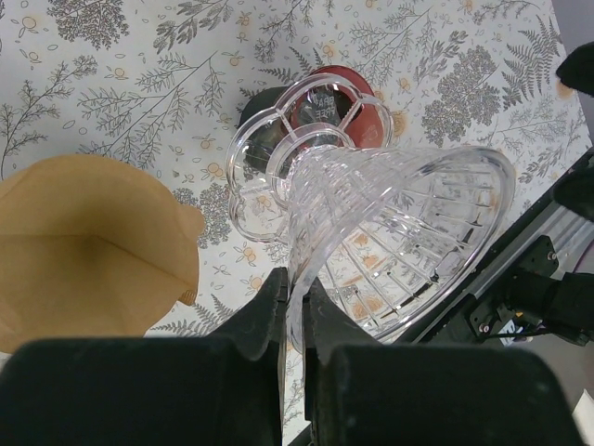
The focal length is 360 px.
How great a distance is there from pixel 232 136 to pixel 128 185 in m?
0.201

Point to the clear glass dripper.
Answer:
(399, 233)

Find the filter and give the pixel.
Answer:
(84, 252)

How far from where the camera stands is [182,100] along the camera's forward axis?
34.8 centimetres

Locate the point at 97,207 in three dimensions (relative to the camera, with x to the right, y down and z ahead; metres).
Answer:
(-0.117, -0.011, 0.211)

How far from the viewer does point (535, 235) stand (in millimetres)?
576

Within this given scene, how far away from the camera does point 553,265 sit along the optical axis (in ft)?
1.938

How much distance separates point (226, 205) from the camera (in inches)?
14.88

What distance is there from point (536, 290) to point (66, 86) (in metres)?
0.622

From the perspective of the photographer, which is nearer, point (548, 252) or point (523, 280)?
point (523, 280)

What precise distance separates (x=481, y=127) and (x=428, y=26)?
0.512 ft

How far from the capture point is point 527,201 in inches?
22.07

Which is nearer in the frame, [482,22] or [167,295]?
[167,295]

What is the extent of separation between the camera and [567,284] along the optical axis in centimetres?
47.8

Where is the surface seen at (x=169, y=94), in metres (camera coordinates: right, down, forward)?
(-0.123, -0.126, 0.343)

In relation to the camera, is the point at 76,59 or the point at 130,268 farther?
the point at 76,59

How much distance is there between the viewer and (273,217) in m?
0.393

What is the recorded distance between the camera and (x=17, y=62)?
0.295 meters

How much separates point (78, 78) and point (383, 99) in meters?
0.320
